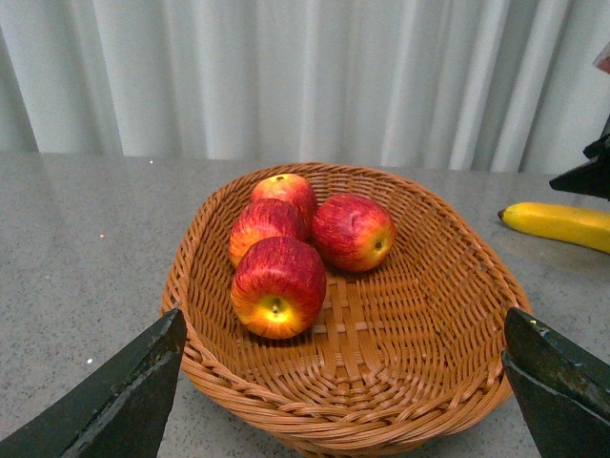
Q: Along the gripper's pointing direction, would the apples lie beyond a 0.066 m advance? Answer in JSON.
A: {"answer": true}
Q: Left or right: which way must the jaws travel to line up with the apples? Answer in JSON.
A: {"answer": "left"}
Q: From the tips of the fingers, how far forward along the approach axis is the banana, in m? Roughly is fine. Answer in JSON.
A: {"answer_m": 0.30}
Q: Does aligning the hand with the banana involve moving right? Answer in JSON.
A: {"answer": true}
